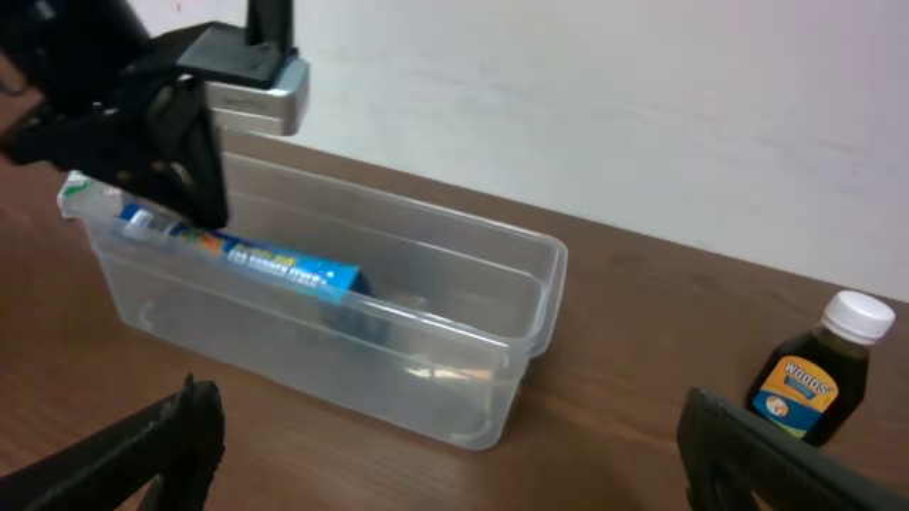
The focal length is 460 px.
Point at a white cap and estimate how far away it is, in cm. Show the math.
Position in the image: (859, 317)
Endpoints: (847, 339), (868, 296)
Apparent size = sqrt((868 - 847)^2 + (339 - 296)^2) = 48 px
Actual size ≈ 3.0 cm
Distance from the camera = focal length * actual size / apparent size = 460 * 3.0 / 48 = 28.8 cm
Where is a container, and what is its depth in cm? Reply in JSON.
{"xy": [412, 354], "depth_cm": 23.9}
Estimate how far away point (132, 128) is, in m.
0.211
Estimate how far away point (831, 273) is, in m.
0.533
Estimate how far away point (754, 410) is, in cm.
32.6
